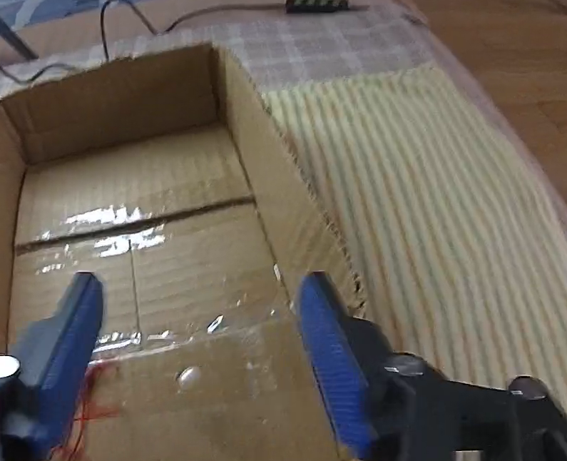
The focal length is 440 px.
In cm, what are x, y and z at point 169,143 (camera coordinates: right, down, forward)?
(-7.8, -5.9, 29.1)

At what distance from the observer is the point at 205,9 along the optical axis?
445 millimetres

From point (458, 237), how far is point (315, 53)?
0.734ft

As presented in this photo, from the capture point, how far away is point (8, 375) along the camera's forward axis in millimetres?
68

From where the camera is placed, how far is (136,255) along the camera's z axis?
0.239 metres

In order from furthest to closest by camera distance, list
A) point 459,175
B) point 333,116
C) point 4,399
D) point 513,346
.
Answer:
point 333,116, point 459,175, point 513,346, point 4,399

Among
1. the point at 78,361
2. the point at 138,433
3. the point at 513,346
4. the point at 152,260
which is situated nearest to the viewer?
the point at 78,361

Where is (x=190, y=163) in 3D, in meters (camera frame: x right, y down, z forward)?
(-0.060, -0.044, 0.280)

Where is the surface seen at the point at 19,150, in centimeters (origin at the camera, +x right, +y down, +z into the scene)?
(-18.6, -5.4, 26.7)

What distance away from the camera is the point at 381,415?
77 mm

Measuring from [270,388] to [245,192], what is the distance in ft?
0.395

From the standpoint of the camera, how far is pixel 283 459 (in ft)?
0.568

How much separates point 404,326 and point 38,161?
0.265 metres

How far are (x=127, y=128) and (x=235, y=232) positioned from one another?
0.378ft

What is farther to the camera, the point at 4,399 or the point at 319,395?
the point at 319,395

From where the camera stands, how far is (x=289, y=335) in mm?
207

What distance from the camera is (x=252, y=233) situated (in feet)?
0.820

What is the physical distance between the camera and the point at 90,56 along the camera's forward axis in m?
0.389

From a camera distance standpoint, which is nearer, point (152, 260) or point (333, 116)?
point (152, 260)

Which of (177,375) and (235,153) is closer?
(177,375)

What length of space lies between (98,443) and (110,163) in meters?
0.186

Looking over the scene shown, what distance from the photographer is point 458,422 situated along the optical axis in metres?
0.073

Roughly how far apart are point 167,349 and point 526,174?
0.249m
